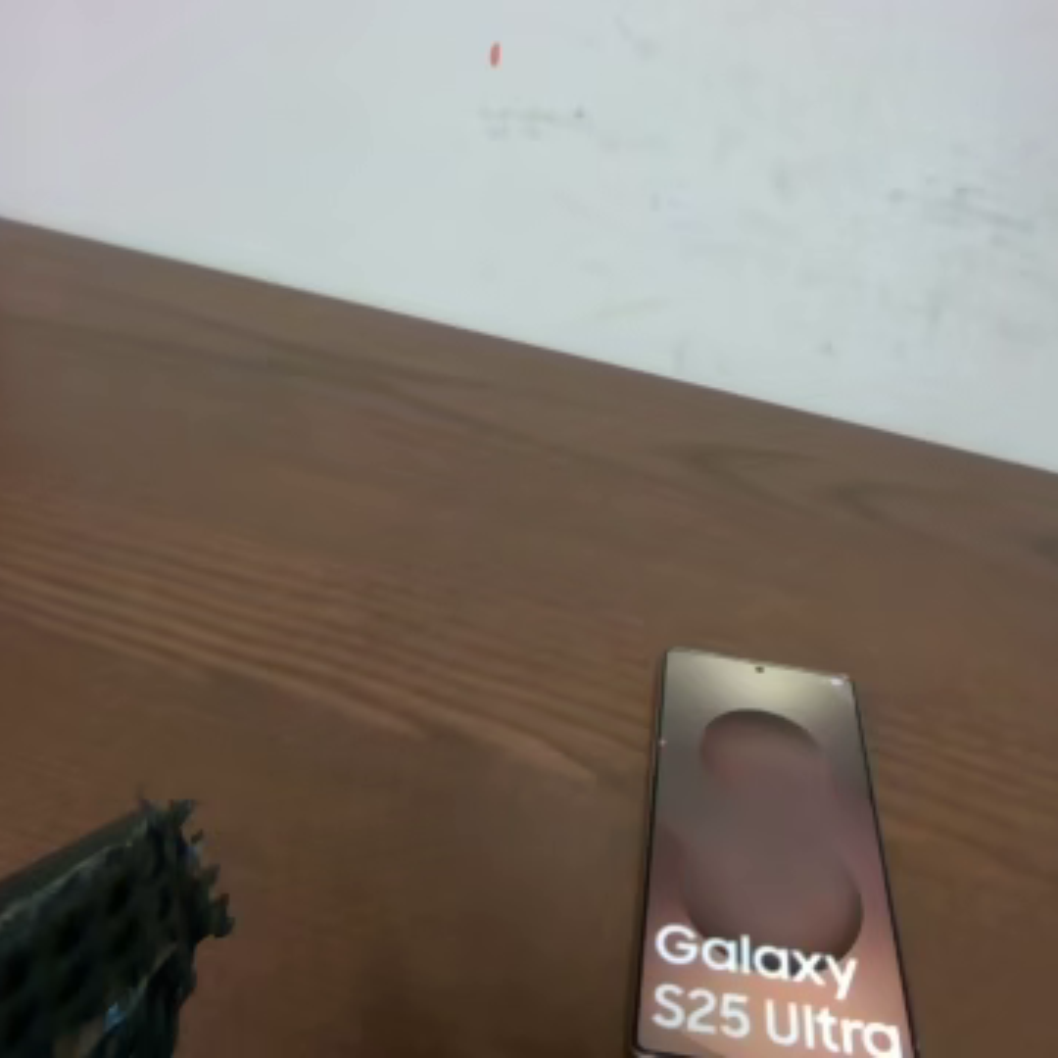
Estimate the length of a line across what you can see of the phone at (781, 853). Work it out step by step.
Real span ≈ 7.6 cm
Edge pixels: (648, 853), (883, 853)
Span in pixels = 883 - 648 = 235 px
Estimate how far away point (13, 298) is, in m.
0.54
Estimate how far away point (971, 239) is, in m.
0.55
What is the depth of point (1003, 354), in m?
0.58
